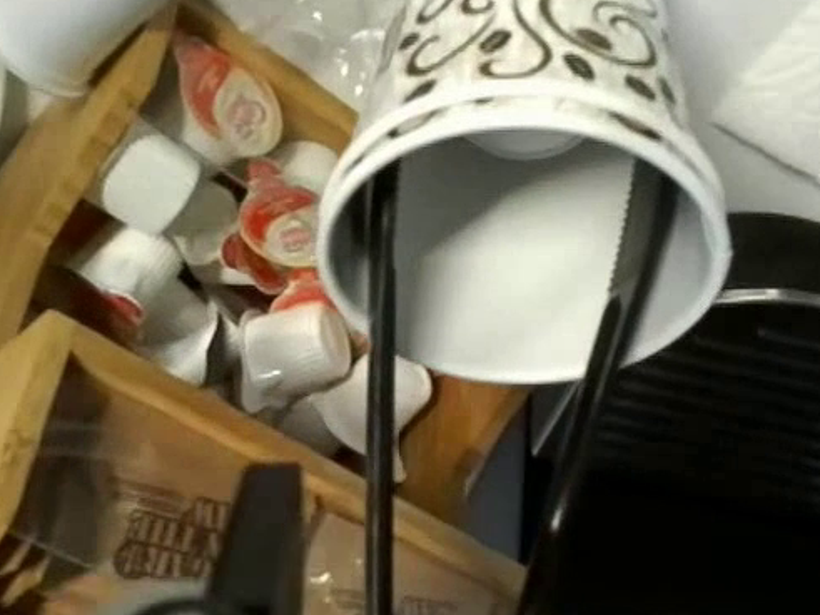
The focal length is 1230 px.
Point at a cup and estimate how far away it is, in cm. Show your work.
Pixel: (528, 60)
Edges: (337, 167), (673, 62)
Size in the image = sqrt((673 - 337)^2 + (167 - 62)^2) = 352 px
Physical size: about 7.7 cm
Depth = focal length * physical size / size in the image = 1230 * 7.7 / 352 = 26.9 cm
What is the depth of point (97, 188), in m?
0.353
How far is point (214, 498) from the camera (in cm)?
30.8
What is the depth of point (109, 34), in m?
0.337
